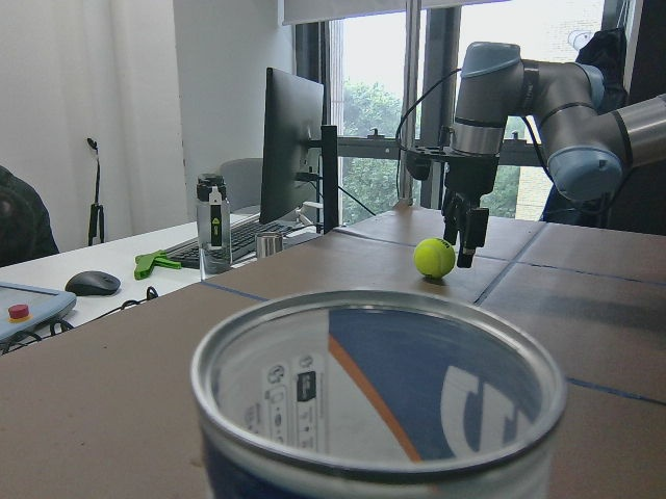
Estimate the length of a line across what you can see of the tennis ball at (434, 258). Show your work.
Actual span ~ 6.4 cm
Edges: (434, 238), (434, 278)
Span in pixels = 278 - 238 = 40 px
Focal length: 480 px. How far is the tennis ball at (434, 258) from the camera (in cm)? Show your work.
Depth = focal length * actual span / span in pixels = 480 * 6.4 / 40 = 76.8 cm
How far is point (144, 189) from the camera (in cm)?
245.4
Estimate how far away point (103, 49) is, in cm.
226.9
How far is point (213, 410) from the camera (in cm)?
17.4
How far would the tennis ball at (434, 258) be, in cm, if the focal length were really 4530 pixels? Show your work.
Depth = focal length * actual span / span in pixels = 4530 * 6.4 / 40 = 724.8 cm
